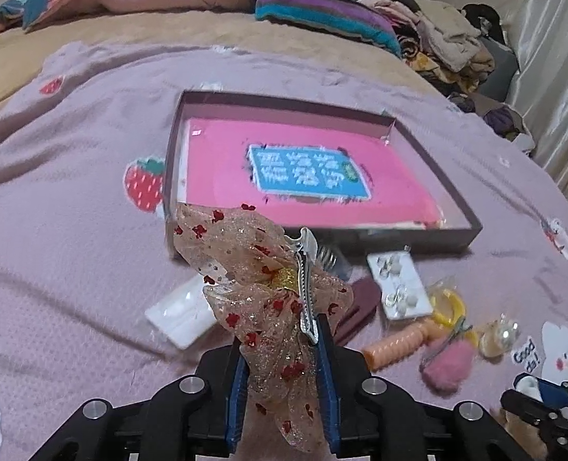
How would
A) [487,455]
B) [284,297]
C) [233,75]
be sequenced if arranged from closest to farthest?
[487,455], [284,297], [233,75]

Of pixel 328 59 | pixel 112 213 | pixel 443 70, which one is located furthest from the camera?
pixel 443 70

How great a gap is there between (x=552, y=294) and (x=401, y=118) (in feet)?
1.278

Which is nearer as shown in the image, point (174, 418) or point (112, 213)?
point (174, 418)

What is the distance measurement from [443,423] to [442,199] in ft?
1.099

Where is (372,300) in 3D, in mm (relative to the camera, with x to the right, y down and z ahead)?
(63, 49, 217)

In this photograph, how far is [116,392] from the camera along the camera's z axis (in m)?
0.147

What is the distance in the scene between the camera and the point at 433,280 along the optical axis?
0.269m

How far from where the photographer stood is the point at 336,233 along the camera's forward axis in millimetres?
238

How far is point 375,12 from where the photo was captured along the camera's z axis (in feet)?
3.593

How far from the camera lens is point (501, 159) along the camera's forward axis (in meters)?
0.559

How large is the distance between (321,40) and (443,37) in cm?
100.9

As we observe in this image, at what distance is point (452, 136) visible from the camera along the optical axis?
1.792 ft

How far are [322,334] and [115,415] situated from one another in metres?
0.067

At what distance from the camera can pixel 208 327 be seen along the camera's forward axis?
0.574 feet

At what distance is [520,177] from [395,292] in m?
0.520

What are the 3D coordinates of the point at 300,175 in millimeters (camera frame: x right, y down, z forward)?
(17, -57, 329)

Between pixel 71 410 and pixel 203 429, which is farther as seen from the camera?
pixel 71 410

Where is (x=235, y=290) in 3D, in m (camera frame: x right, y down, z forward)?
(-0.015, 0.019, 0.099)

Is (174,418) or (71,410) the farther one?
(71,410)

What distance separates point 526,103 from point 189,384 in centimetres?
216.8

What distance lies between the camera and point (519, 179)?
0.511 m

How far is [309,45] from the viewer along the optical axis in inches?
32.64
